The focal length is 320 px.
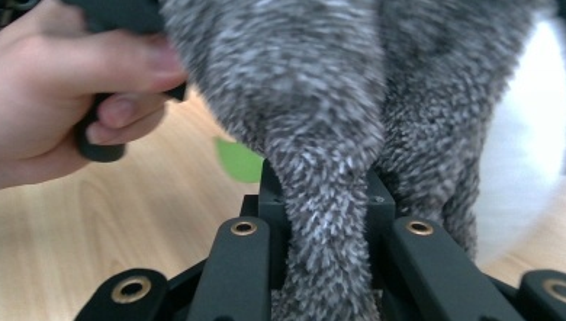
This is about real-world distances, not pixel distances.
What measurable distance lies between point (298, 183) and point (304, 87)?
0.024 m

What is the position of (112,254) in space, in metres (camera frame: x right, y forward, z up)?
(-0.120, 0.222, -0.067)

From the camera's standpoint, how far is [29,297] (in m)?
0.209

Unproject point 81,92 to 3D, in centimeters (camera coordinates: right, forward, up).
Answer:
(-8.1, 12.7, 2.7)

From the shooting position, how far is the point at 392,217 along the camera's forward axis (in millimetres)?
79

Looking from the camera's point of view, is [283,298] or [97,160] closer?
[283,298]

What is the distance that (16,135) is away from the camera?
0.137 m

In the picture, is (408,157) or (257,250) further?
(408,157)

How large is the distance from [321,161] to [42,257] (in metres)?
0.246

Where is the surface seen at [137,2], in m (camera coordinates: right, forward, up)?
(-0.050, 0.109, 0.055)

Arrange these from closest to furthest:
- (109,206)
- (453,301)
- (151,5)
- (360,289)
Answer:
(453,301) < (360,289) < (151,5) < (109,206)

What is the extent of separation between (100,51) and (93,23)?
18 mm

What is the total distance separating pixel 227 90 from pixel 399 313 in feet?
0.218

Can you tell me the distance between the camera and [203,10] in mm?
87

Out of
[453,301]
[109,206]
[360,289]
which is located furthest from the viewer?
[109,206]

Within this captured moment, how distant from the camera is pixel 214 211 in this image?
234 mm

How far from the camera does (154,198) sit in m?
0.248

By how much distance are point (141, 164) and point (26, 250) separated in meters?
0.100

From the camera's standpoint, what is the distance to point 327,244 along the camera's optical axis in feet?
0.238

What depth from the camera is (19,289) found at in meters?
0.214

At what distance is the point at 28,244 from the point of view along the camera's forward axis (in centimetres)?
23.5
